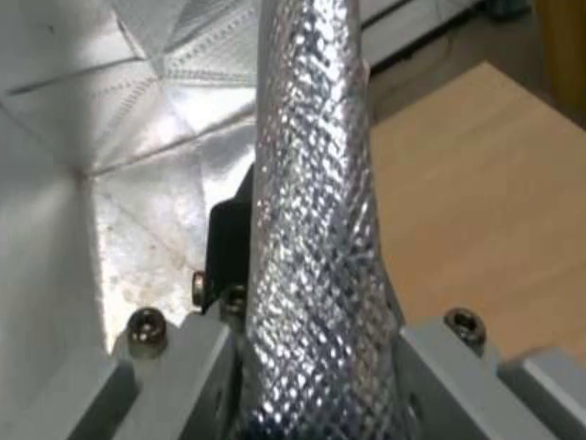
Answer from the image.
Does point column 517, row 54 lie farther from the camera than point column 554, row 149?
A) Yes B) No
A
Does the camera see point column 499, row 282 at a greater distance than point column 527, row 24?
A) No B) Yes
A
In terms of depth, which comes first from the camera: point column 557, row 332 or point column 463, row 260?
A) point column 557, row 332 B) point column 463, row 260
A
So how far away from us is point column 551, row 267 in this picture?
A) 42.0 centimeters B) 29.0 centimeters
A
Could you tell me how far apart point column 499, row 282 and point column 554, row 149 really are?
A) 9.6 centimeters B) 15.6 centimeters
B
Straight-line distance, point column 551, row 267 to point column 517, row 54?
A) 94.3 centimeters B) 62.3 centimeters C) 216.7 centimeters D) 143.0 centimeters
C
